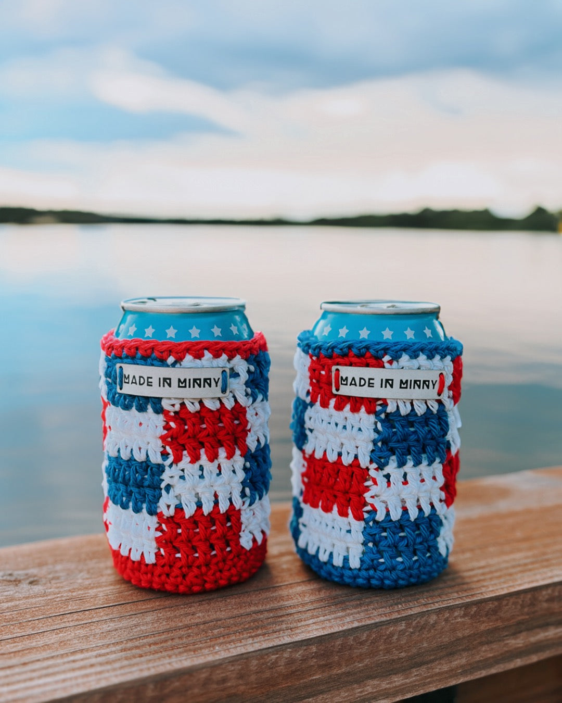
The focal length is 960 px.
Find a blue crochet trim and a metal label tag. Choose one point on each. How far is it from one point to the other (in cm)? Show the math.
Blue crochet trim: at (379, 348), depth: about 40.4 cm
Metal label tag: at (387, 383), depth: about 40.5 cm
Offset across the image: about 1.5 cm
Depth offset = 40.5 - 40.4 = 0.1 cm
Total distance = sqrt(offset across the image^2 + depth offset^2) = sqrt(1.5^2 + 0.1^2) = 1.5 cm
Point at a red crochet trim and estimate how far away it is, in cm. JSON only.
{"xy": [182, 348], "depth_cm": 40.0}
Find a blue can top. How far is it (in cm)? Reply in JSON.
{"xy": [184, 319], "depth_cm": 40.6}
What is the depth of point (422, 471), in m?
0.420
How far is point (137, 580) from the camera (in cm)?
42.4
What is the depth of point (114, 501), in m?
0.425
